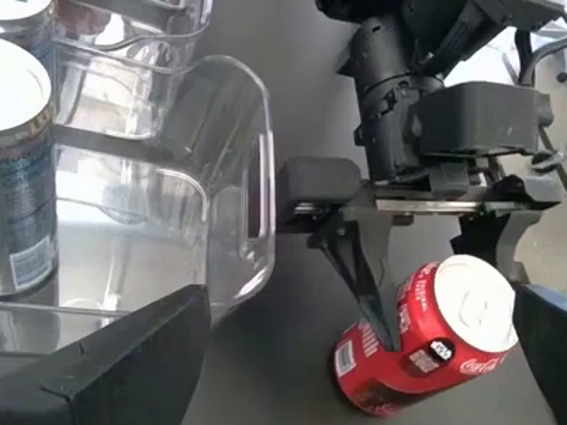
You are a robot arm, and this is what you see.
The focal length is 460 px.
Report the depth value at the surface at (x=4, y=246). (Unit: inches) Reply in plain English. The camera is 8.7 inches from the surface at (x=4, y=246).
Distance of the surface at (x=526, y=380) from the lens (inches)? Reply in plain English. Around 14.2 inches.
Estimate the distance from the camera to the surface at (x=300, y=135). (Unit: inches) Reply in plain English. Around 16.9 inches.
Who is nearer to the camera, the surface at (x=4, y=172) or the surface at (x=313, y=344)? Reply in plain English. the surface at (x=4, y=172)
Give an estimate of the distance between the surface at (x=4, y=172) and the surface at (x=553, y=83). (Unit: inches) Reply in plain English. Straight line: 134.3 inches.
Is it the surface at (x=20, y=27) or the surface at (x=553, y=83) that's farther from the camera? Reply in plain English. The surface at (x=553, y=83) sits farther back.
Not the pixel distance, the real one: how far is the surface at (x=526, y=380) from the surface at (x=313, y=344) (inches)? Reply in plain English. I'd say 7.7 inches.
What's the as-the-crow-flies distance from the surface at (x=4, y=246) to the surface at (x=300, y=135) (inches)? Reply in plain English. It's about 10.5 inches.
